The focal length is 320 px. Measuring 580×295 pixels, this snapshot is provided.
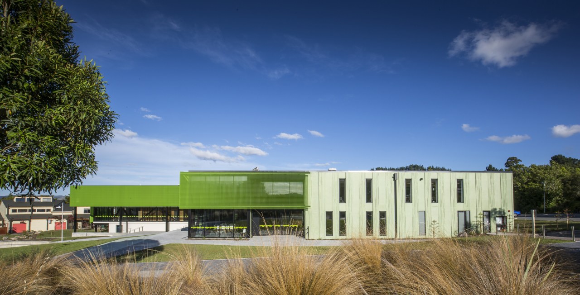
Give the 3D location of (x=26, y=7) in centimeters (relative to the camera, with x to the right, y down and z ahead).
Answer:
(-696, -370, 836)

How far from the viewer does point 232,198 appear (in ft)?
75.2

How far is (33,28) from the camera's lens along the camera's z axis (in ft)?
27.1

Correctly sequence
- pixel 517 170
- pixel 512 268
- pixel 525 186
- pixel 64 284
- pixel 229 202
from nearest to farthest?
1. pixel 512 268
2. pixel 64 284
3. pixel 229 202
4. pixel 525 186
5. pixel 517 170

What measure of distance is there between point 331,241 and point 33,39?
18.6 meters

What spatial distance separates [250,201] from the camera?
75.0 ft

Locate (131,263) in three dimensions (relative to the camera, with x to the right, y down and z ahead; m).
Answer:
(-2.83, 2.07, 5.63)

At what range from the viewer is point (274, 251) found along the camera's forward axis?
15.1 ft

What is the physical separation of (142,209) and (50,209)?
31.2 meters

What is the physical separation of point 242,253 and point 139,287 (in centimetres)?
1059

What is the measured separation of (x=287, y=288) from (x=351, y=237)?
140 inches

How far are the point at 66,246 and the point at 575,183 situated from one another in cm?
6133

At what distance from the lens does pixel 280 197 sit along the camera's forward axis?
23.0m

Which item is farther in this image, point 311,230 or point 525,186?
point 525,186

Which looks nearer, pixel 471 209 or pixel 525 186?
pixel 471 209

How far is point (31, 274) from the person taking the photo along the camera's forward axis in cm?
531

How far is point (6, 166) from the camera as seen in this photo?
6.95 meters

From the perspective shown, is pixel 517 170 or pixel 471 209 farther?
pixel 517 170

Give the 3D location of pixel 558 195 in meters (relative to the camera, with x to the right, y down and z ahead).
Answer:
(39.10, 7.02, 46.03)

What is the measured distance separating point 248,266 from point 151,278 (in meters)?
1.47

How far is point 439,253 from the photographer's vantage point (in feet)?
16.9

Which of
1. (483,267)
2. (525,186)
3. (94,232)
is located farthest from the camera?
(525,186)

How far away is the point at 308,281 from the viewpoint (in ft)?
13.0
